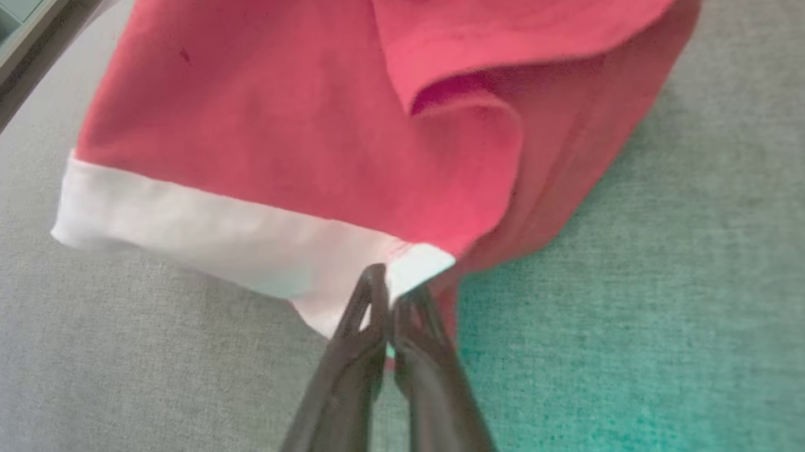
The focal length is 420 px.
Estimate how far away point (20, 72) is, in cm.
188.4
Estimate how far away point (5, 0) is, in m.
1.690
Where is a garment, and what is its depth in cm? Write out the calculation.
Pixel: (284, 100)
Opposite edges: (132, 6), (604, 169)
Apparent size = √((604 − 132)² + (169 − 6)²) = 499 px
Real size ≈ 12.1 cm
Distance from the camera = focal length × real size ÷ apparent size = 420 × 12.1 ÷ 499 = 10.2 cm
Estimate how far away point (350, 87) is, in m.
0.106
